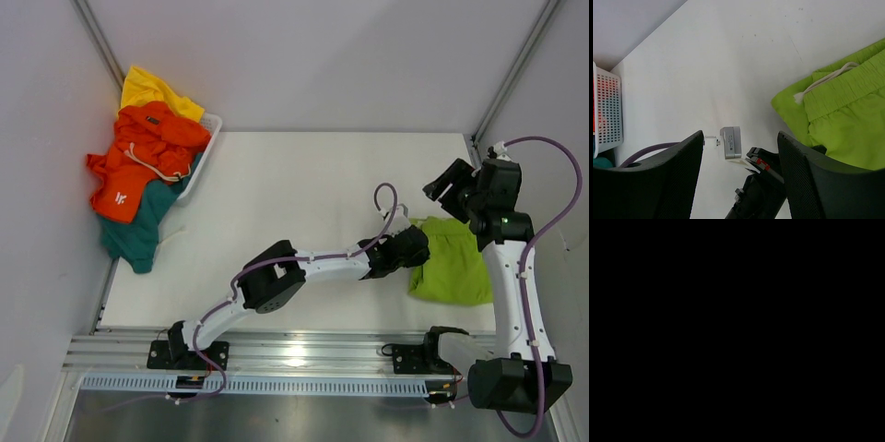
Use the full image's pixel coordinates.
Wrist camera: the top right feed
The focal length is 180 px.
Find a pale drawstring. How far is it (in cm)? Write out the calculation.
Position in the image: (821, 82)
Endpoints: (795, 100), (854, 62)
Apparent size = √((854 - 795)² + (100 - 62)²) = 70 px
True size ≈ 12.0 cm
Distance from the camera = focal length · true size / apparent size = 180 · 12.0 / 70 = 30.9 cm
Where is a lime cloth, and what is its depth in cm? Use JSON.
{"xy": [848, 123], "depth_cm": 29.8}
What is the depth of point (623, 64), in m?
0.717
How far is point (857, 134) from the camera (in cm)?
29.4
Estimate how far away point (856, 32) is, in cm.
33.2
